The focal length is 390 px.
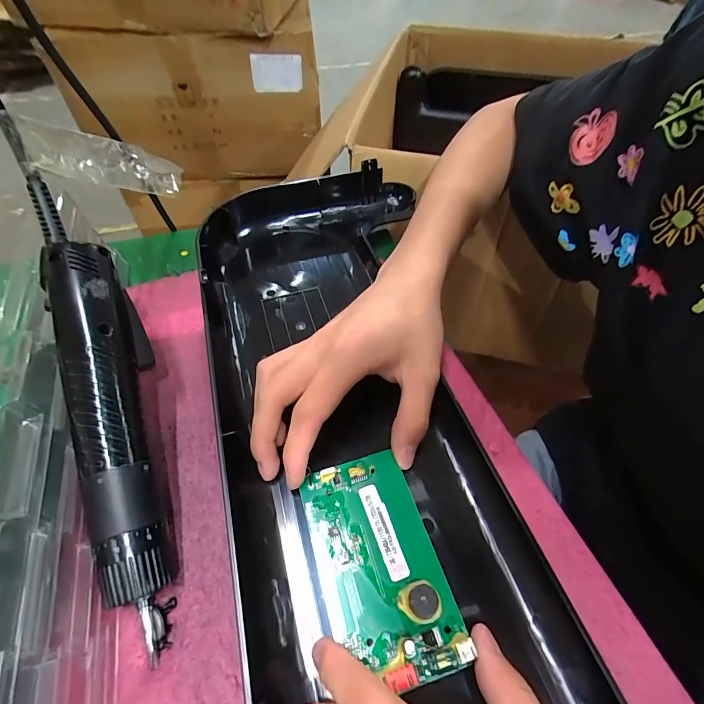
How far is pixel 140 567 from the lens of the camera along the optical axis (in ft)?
0.607

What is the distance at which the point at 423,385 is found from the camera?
0.769 ft

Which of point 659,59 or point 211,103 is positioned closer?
point 659,59

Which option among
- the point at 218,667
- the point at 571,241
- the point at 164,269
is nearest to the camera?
the point at 218,667

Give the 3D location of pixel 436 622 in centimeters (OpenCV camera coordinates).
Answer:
(4.0, 12.8, 18.2)

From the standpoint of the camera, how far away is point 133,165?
0.837ft

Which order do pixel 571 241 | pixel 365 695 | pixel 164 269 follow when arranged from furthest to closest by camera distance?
pixel 164 269
pixel 571 241
pixel 365 695

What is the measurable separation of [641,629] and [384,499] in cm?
13.6

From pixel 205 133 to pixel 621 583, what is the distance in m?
1.027

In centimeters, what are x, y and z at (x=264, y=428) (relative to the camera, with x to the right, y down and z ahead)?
(-5.0, 4.4, 22.2)

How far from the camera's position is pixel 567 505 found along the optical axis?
1.263 ft

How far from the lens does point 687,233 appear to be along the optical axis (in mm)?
237

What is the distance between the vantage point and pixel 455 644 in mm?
173

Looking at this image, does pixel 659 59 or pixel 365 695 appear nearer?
pixel 365 695

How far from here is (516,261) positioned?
0.459 metres

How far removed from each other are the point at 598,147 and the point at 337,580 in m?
0.320

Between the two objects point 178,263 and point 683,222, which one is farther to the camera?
point 178,263

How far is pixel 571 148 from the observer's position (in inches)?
10.89

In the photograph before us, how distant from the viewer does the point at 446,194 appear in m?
0.300

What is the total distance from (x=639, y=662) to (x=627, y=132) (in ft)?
0.980

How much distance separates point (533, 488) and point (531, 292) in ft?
1.024

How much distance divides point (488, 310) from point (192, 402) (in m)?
0.385

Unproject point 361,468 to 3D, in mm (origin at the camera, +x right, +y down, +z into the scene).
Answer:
(6, 69, 229)
